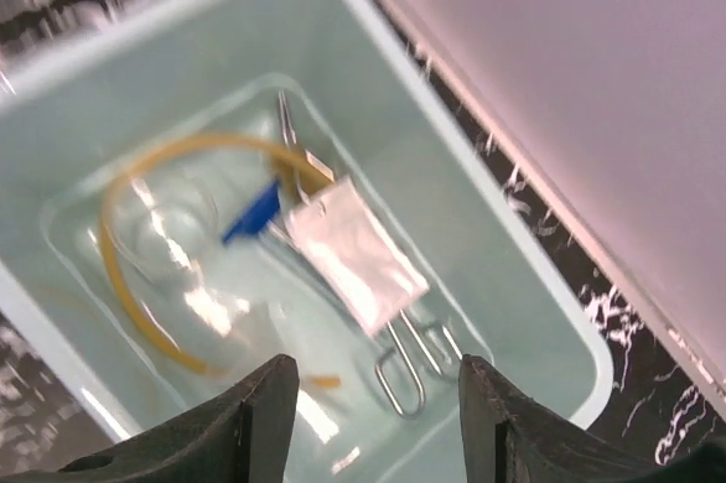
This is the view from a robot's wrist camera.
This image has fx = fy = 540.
Would a line sliding down from the top of the photo reach the white tag at 338,234 before the lid?
=> no
To widen the gap between the white tag at 338,234 and the lid by moving only the lid, should it be shoved left or right in the image?
=> right
If this image were projected onto a see-through screen, is the lid on the left or right for viewers on the projector's side?
=> right
